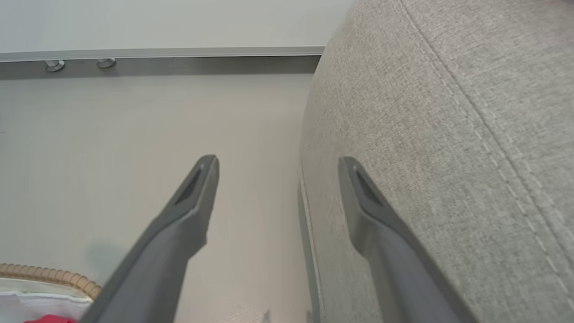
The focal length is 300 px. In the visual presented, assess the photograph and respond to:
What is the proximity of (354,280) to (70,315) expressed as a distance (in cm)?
28.2

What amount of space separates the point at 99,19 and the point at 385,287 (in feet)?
1.948

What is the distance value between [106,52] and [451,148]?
1.974 ft

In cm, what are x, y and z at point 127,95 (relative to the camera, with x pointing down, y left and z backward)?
(-12.9, 31.7, -56.8)

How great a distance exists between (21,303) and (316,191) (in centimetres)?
30.4

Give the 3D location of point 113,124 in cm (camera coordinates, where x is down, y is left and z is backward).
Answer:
(-6.8, 31.8, -52.7)

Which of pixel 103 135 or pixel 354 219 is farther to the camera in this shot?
pixel 103 135

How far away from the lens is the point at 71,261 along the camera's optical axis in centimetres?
39.2

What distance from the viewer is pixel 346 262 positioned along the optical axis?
0.195m

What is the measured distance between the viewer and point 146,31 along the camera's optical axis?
1.647ft

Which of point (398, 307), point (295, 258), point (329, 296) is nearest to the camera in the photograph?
point (398, 307)

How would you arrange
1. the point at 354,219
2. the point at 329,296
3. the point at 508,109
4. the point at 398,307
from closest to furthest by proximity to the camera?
the point at 398,307 → the point at 354,219 → the point at 508,109 → the point at 329,296

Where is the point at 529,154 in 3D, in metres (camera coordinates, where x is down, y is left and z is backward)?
(-0.003, -0.090, -0.116)

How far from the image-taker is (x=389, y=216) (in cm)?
8.4

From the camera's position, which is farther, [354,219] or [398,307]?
[354,219]

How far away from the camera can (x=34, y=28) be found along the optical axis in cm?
47.2

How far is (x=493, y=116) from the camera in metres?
0.128

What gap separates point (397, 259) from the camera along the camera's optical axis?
0.073m

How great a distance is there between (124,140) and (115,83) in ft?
0.533

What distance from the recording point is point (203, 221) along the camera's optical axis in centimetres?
8.9

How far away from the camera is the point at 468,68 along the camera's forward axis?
0.143m

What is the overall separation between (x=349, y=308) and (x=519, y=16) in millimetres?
182

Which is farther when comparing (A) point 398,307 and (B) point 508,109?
(B) point 508,109
